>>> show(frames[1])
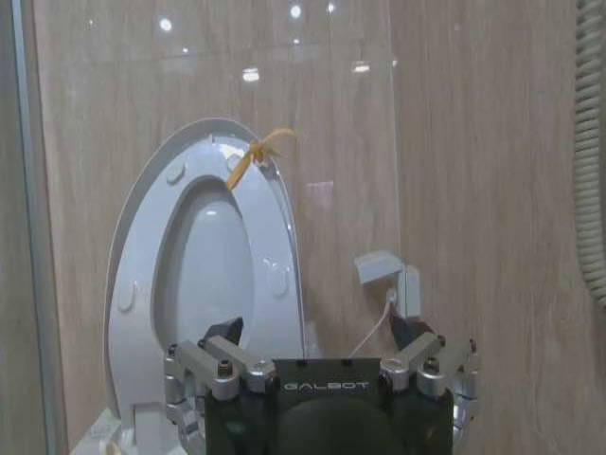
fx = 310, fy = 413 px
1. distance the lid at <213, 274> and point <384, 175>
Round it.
58 centimetres
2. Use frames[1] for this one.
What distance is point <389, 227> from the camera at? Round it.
98 centimetres
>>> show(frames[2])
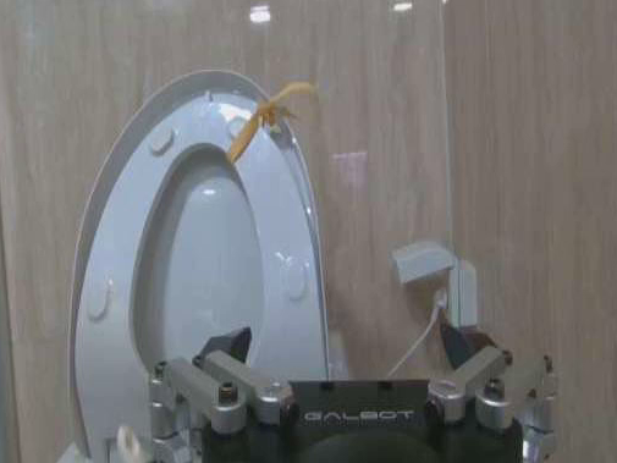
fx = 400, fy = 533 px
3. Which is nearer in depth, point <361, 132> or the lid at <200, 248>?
The lid at <200, 248>
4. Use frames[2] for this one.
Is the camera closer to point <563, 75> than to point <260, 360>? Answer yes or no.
Yes
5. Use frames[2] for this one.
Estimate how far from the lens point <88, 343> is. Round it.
62 centimetres
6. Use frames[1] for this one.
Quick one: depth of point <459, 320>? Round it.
61 centimetres
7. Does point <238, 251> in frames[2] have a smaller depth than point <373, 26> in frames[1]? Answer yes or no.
Yes
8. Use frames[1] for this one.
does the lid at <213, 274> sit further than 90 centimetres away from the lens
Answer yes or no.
No
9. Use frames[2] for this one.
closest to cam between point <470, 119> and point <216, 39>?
Point <470, 119>
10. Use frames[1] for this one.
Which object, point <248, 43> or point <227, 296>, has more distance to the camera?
Point <248, 43>
